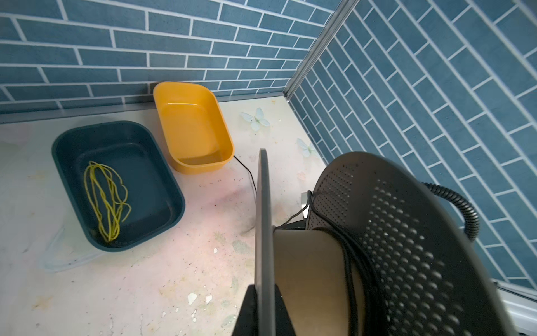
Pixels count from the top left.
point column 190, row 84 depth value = 21 inches
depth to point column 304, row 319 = 4 inches
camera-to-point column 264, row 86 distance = 30 inches
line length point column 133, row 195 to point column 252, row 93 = 22 inches
